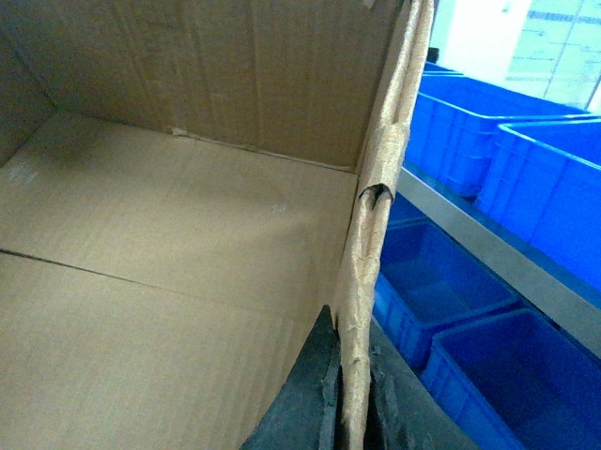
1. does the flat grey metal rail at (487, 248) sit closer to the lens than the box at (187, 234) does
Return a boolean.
False
